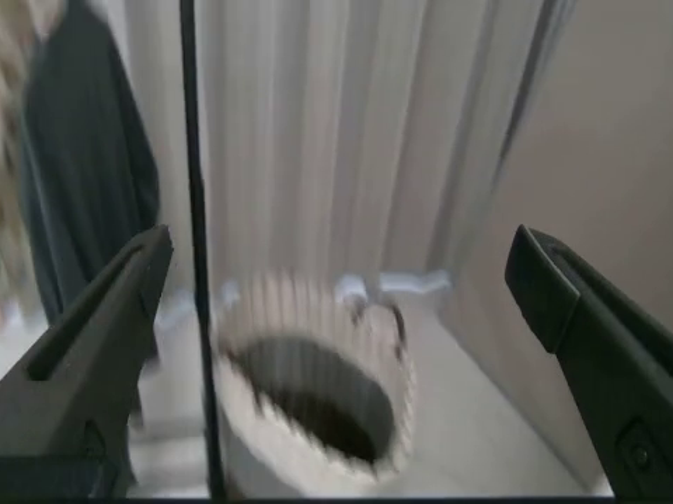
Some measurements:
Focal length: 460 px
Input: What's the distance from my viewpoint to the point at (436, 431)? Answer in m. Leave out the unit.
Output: 1.29
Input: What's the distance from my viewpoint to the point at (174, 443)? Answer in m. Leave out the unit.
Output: 1.13
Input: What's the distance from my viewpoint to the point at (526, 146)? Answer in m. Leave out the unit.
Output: 1.41
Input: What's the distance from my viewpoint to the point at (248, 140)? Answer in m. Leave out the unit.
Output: 1.36
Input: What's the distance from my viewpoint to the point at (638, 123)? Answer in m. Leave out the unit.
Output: 1.08
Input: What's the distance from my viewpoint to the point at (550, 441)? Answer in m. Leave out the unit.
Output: 1.28
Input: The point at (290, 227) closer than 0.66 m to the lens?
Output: no
